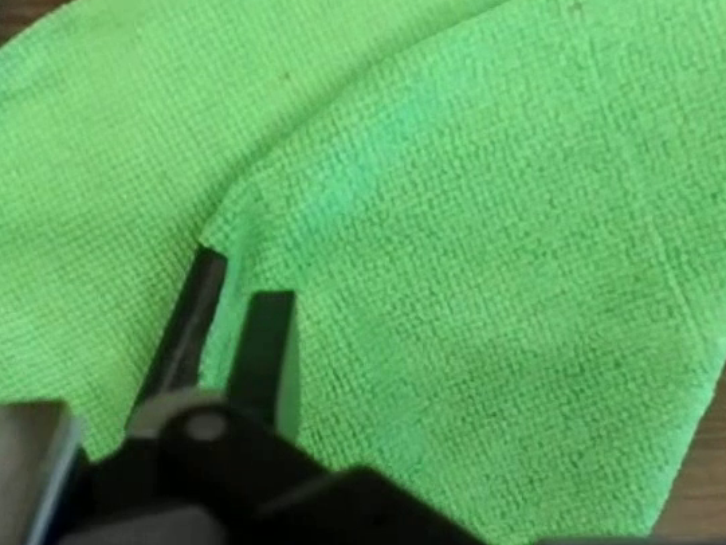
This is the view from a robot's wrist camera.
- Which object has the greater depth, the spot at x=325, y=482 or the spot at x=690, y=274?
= spot at x=690, y=274
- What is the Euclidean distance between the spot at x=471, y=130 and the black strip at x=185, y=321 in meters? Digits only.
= 0.077
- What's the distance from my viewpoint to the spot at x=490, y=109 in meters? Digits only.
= 0.213
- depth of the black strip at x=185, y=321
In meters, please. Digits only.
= 0.225
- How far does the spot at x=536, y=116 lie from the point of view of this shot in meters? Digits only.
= 0.213
